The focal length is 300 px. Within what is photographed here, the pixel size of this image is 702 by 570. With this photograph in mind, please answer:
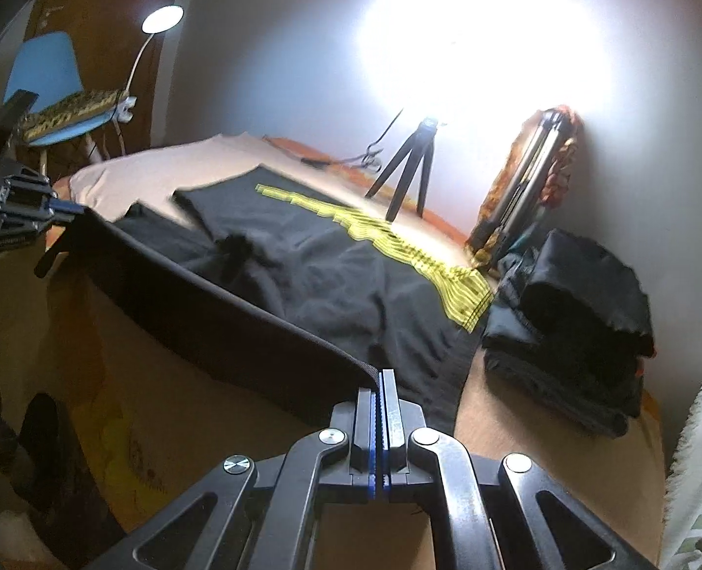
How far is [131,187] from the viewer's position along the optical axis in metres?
0.385

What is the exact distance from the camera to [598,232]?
38.9 centimetres

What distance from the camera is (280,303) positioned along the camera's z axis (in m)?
0.258

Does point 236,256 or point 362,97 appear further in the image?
point 362,97

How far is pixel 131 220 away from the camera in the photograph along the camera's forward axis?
30.8 centimetres

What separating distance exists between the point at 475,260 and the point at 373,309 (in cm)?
25.5

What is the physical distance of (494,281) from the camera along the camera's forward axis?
45.1cm

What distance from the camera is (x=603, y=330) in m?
0.208

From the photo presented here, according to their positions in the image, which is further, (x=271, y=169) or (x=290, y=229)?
(x=271, y=169)

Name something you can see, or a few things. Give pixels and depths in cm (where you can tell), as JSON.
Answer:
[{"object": "blue chair", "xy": [48, 79]}, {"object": "small tripod", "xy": [411, 165], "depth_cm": 46.0}, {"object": "bed", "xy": [279, 163]}, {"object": "bent-neck lamp", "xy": [162, 19]}]

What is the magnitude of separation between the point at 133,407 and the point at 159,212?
26.0cm

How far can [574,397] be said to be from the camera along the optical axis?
0.245 metres

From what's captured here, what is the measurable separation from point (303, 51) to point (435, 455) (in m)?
0.928

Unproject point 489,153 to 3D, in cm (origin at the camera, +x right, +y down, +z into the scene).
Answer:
(24.6, -24.1, 47.2)

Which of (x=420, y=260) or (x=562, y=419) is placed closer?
(x=562, y=419)

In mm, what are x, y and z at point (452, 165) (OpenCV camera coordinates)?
(193, -234, 529)

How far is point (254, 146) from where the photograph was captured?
643 mm

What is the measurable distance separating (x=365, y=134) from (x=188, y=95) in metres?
1.196
